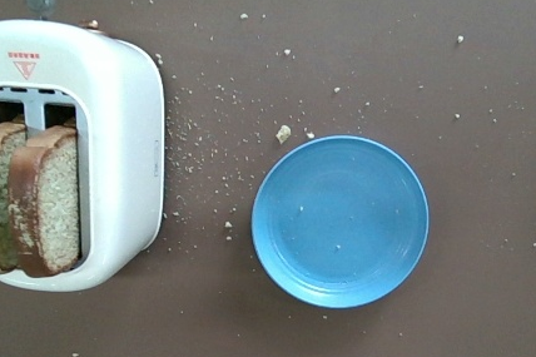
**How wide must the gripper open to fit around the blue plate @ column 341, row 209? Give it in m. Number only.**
0.196

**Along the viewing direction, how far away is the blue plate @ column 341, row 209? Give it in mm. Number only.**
558

